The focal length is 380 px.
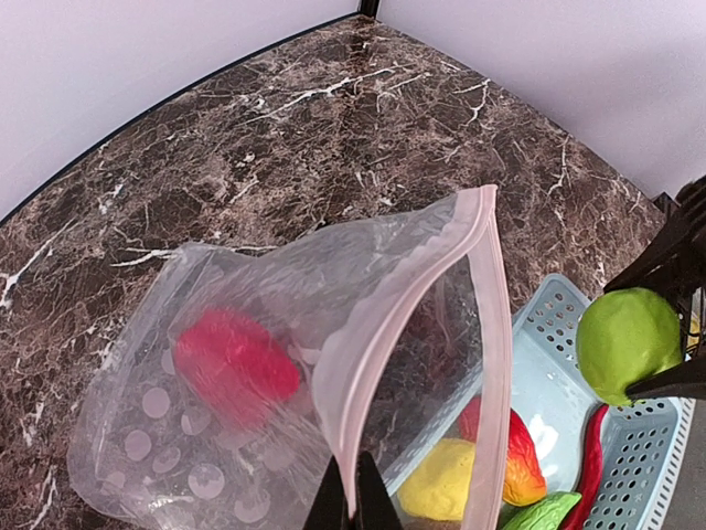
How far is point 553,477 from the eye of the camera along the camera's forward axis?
11.04 inches

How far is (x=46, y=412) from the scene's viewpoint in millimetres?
249

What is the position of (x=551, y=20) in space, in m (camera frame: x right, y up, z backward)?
(0.359, 0.425, -0.491)

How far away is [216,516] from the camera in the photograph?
23.3cm

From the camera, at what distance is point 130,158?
1.292 ft

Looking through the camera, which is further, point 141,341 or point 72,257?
point 72,257

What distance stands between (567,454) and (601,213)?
357mm

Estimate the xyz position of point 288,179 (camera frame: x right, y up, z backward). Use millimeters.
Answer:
(-61, 96, -407)

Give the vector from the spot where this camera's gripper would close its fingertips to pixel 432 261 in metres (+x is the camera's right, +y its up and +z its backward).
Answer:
(0.024, 0.056, -0.019)

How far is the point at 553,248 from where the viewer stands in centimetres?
41.8

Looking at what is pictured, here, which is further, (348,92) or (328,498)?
(348,92)

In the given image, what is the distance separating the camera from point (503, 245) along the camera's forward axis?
16.04 inches

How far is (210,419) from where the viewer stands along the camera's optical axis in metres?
0.267

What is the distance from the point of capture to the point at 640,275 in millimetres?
191

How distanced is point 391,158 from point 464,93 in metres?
0.231

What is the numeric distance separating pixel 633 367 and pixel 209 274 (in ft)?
1.108

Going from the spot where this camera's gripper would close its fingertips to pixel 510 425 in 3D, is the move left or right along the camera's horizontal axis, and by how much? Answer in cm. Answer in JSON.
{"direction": "right", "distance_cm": 13.0}

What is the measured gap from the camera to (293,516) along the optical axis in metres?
0.233

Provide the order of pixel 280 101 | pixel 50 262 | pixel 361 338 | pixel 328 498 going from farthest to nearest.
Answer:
pixel 280 101, pixel 50 262, pixel 361 338, pixel 328 498

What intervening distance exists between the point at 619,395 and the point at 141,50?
23.39 inches

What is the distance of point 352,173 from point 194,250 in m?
0.194

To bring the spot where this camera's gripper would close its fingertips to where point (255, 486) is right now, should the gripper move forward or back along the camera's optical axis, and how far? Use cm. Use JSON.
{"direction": "forward", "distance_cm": 15.2}

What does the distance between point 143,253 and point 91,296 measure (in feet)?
0.227

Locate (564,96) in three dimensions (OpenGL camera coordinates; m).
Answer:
(0.404, 0.310, -0.564)

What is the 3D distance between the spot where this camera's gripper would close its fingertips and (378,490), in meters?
0.023

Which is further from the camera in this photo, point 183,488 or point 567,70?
point 567,70

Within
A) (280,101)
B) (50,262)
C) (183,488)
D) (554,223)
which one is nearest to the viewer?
(183,488)
